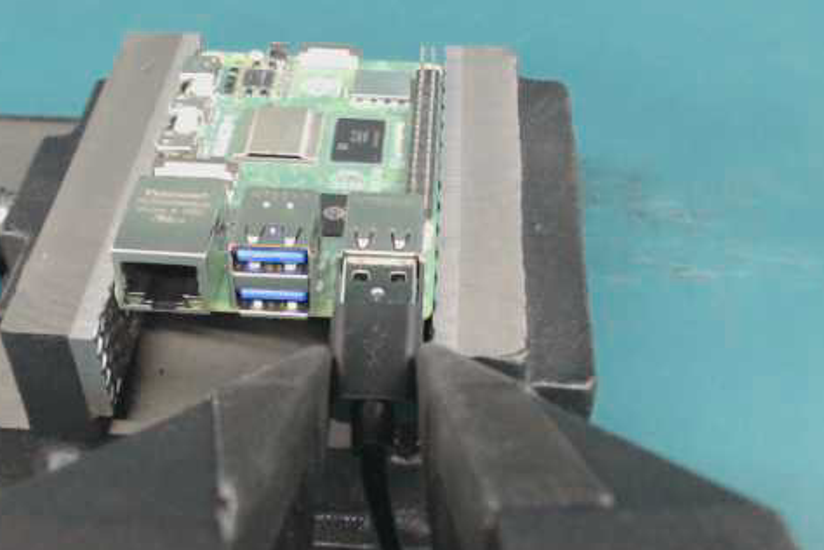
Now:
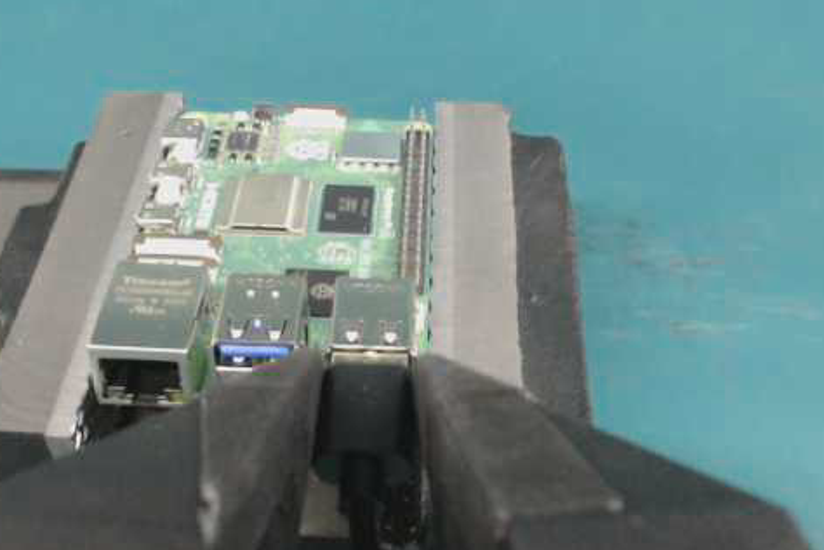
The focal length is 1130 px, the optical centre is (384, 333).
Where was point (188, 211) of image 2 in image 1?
[206, 140]
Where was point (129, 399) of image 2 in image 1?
[149, 305]
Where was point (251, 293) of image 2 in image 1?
[266, 204]
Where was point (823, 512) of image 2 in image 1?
[815, 443]
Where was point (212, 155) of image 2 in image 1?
[229, 90]
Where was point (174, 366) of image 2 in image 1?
[193, 271]
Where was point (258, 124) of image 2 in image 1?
[273, 62]
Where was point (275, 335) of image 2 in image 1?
[290, 241]
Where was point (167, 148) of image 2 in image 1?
[185, 83]
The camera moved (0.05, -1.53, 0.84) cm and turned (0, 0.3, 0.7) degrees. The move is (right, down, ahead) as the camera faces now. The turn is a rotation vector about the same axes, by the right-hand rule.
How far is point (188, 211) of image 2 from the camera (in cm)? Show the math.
Same point in image 1: (206, 140)
Lens distortion: small
With the camera's turn undone = (206, 140) rotated by (0, -0.3, -0.7) degrees = (198, 142)
Disparity in y = 142 - 211 = -69 px
Pixels from centre = 142 - 333 = -191 px
Depth = (focal length * move down - pixels from centre * move ahead) / disparity = (1130 * (-1.53) - (-191) * 0.84) / (-69) = (-1728.9 - (-160.44)) / (-69) = -1568.46 / (-69) = 22.7 cm
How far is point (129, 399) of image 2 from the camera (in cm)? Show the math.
Same point in image 1: (149, 305)
Lens distortion: small
With the camera's turn undone = (149, 305) rotated by (0, -0.3, -0.7) degrees = (142, 308)
Disparity in y = 308 - 399 = -91 px
Pixels from centre = 308 - 333 = -25 px
Depth = (focal length * move down - pixels from centre * move ahead) / disparity = (1130 * (-1.53) - (-25) * 0.84) / (-91) = (-1728.9 - (-21)) / (-91) = -1707.9 / (-91) = 18.8 cm
